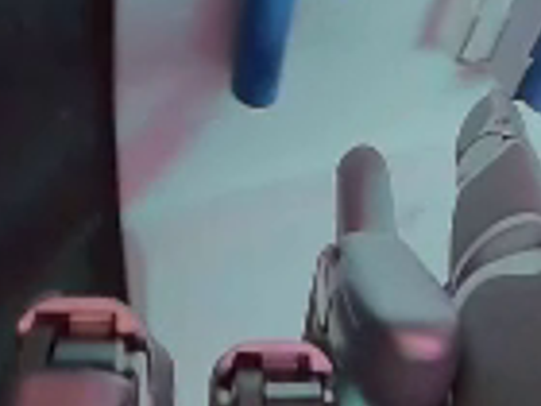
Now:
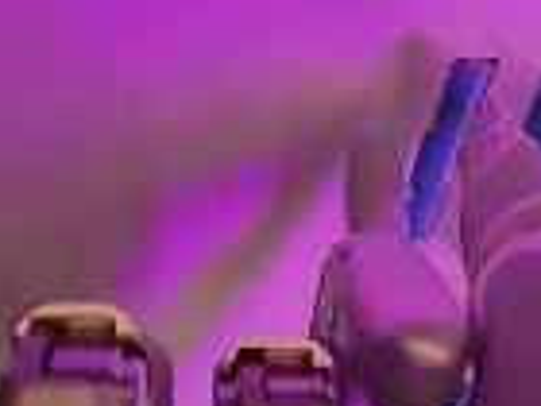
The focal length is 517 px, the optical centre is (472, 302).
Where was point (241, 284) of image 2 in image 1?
[341, 54]
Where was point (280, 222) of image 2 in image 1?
[381, 6]
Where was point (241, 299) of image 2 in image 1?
[337, 69]
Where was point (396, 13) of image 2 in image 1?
out of view
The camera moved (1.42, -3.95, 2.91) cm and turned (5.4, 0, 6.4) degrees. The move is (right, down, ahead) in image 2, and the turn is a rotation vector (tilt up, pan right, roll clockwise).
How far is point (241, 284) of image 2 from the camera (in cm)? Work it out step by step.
Same point in image 1: (341, 54)
Lens distortion: too large to triangulate
Depth: about 13.1 cm
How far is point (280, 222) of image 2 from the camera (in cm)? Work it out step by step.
Same point in image 1: (381, 6)
Lens distortion: too large to triangulate
Depth: about 12.8 cm
